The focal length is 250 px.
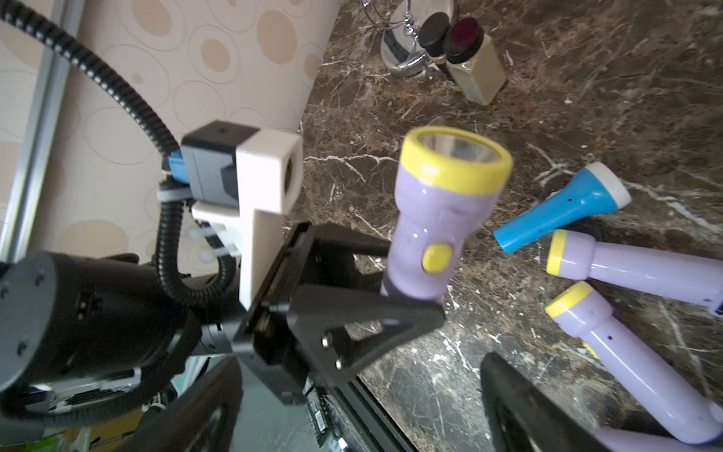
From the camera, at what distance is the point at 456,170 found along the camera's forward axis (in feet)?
0.30

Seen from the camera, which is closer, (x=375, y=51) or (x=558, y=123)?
(x=558, y=123)

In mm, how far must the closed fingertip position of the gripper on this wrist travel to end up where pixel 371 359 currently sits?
59

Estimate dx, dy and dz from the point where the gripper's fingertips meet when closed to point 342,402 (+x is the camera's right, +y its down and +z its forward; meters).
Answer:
(-0.031, 0.236, 0.340)

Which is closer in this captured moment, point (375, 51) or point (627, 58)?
point (627, 58)

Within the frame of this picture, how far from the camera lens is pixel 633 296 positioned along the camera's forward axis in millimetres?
242

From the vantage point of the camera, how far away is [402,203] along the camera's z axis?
112 millimetres

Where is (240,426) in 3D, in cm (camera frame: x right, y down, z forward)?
(-30.2, 47.5, 63.7)

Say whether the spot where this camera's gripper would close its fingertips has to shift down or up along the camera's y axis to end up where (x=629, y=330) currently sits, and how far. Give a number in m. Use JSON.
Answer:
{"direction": "down", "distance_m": 0.036}

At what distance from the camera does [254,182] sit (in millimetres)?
109

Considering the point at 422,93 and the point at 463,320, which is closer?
the point at 463,320

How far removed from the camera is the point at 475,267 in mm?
337

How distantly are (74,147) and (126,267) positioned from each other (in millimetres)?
541

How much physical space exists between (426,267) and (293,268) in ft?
0.26

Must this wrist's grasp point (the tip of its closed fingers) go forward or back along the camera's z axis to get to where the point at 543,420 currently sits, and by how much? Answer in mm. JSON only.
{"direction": "back", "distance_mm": 32}

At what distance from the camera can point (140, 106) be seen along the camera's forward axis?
124mm

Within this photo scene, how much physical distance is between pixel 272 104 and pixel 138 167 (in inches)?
13.05

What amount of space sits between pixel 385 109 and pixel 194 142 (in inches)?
17.14

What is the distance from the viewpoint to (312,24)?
0.67m

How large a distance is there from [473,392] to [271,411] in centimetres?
46.5

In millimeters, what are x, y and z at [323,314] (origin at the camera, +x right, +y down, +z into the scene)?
(-18, 42, 125)

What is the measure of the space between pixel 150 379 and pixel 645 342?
392mm

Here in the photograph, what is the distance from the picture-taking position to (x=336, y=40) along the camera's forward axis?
63.1 centimetres

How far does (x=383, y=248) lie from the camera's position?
170mm

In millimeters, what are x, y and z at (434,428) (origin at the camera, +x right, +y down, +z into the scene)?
(100, 255, 339)

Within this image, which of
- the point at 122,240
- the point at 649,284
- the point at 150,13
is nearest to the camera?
the point at 649,284

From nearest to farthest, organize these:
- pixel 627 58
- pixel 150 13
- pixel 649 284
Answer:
pixel 649 284
pixel 627 58
pixel 150 13
